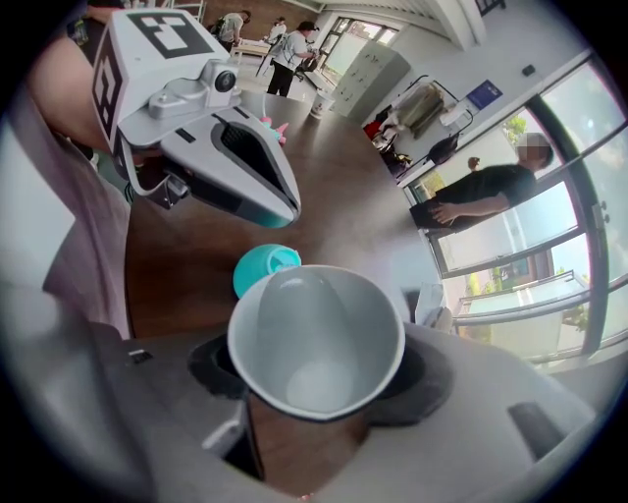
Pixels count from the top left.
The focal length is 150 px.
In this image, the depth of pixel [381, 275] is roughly 34.3 centimetres.
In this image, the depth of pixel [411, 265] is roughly 42.2 centimetres.
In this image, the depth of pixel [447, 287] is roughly 205.3 centimetres.
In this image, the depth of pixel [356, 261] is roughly 32.1 centimetres.
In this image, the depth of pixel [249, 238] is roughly 23.2 centimetres.
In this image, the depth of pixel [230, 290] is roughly 19.4 centimetres.
